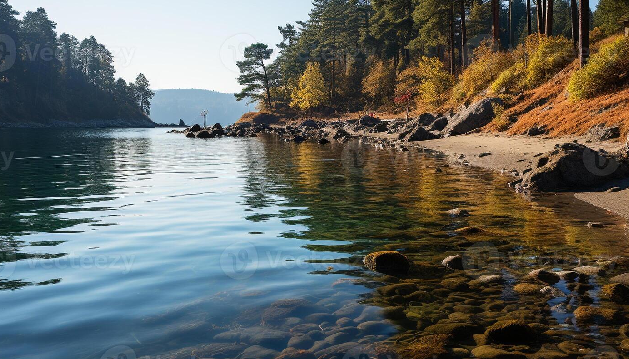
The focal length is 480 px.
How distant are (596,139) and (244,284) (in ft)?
53.9

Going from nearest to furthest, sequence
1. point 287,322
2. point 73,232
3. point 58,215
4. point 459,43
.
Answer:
point 287,322 < point 73,232 < point 58,215 < point 459,43

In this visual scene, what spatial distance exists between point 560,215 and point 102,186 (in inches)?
545

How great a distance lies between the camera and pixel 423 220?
9886 millimetres

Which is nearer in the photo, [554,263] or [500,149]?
[554,263]

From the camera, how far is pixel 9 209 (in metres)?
12.1

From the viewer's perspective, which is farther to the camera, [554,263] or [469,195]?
[469,195]

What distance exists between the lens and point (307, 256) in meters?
7.59

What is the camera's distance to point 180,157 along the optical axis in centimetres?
2882

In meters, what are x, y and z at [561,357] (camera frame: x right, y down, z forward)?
(2.13, 1.53, 4.13)

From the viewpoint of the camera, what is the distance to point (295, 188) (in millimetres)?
15245

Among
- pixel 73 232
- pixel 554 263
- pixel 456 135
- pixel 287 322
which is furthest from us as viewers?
pixel 456 135

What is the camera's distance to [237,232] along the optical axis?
9.29 metres

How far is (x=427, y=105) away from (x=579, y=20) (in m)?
24.2

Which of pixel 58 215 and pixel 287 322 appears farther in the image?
pixel 58 215

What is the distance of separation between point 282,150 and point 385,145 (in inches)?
279

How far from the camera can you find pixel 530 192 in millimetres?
12554

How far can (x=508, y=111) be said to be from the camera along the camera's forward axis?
29152 millimetres

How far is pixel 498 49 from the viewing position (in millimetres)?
39674

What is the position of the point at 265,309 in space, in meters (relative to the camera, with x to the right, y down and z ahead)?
(-0.54, 1.45, 5.43)

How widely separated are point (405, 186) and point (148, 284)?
32.2 feet

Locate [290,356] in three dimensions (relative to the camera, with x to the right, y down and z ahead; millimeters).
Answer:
(-214, 1604, 4391)

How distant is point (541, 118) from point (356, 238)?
1991cm
